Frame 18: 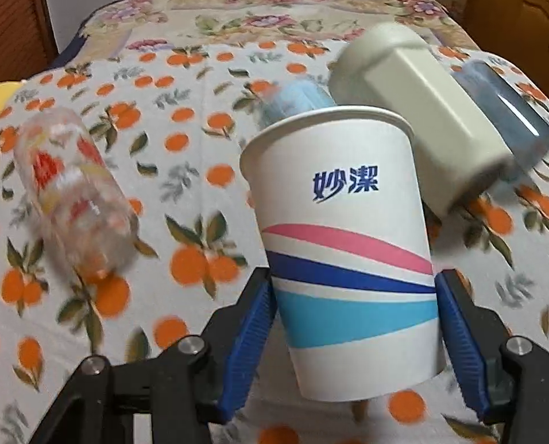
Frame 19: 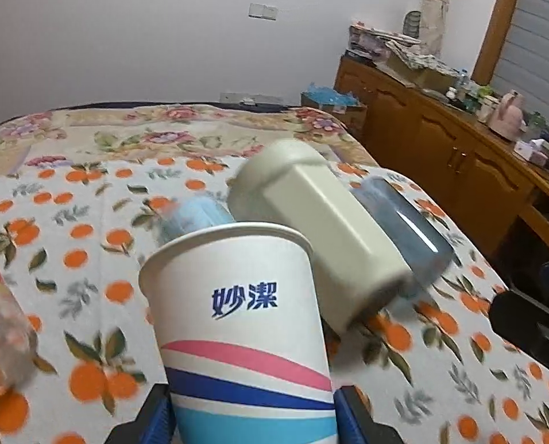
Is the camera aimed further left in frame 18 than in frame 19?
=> yes
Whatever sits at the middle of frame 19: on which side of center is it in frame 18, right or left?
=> right
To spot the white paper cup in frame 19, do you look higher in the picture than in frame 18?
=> no
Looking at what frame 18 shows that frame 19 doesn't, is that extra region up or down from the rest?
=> down
